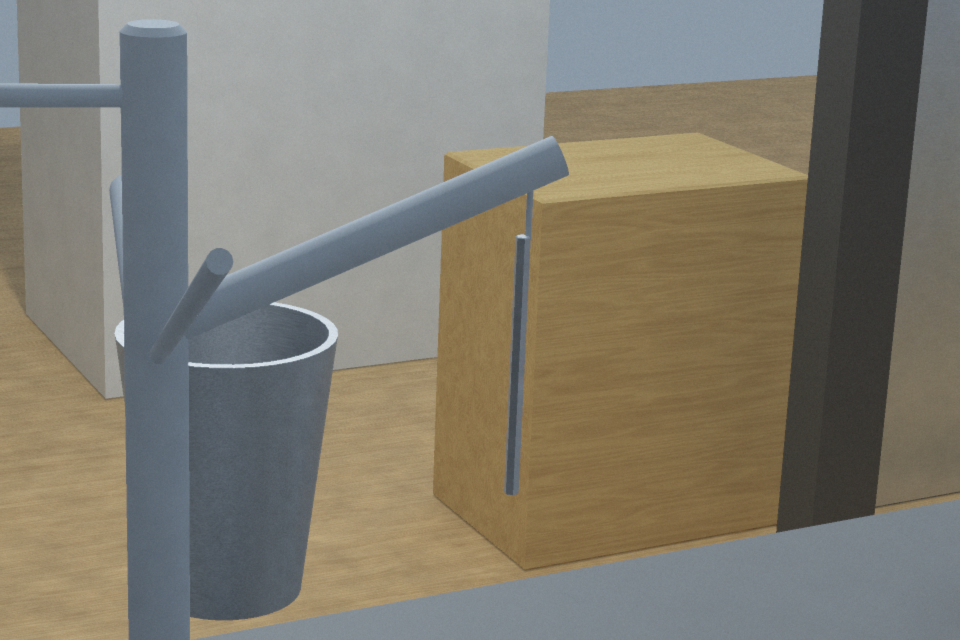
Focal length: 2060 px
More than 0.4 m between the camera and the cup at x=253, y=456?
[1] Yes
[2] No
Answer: [1]
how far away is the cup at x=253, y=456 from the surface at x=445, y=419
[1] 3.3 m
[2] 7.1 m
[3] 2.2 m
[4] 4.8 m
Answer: [3]
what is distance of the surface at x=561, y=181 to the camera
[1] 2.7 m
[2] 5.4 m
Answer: [1]
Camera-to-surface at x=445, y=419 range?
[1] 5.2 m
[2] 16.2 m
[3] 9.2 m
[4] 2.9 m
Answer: [4]
